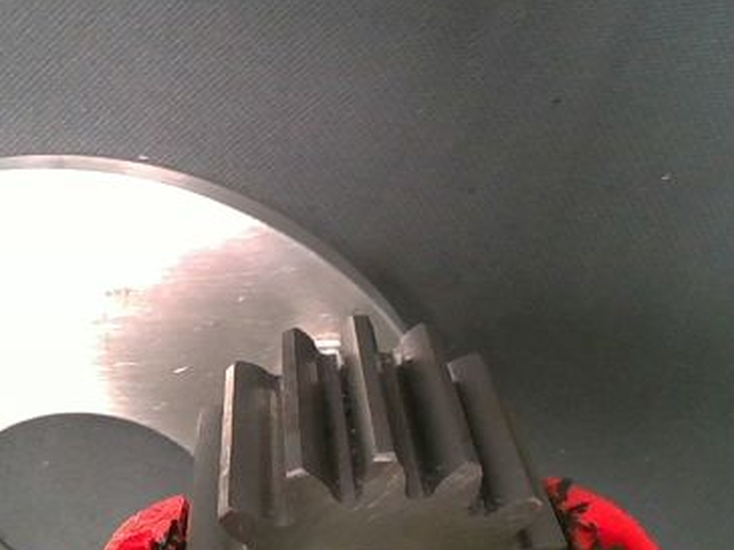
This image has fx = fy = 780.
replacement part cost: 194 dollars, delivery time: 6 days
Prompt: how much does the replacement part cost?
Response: the replacement part costs 194 dollars.

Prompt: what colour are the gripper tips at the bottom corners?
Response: red with black patches

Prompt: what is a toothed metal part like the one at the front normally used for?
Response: it's normally used to pass rotation or force to another part by meshing teeth.

Prompt: How far off is the smaller gear at [376, 528] from the spot at [347, 492]? (Unit: cm)
Response: The direct distance between the spot at [347, 492] and the smaller gear at [376, 528] works out to 0.5cm.

Prompt: the spot at [347, 492] further from lens than the spot at [293, 295]
Response: nope

Prompt: Is the gap between the camera and the spot at [220, 23] smaller than 6cm?
Response: nope

Prompt: Please tell me the depth of the smaller gear at [376, 528] as seen from the camera. (Unit: cm)
Response: The distance between the lens and the smaller gear at [376, 528] is 7.8cm.

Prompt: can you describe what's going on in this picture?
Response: a metal part with chunky teeth is at the bottom of the view, between two gripper tips. behind it on the left, a shiny round metal piece with a curved opening lies on a dark textured surface. the rest of the surface looks mostly empty.

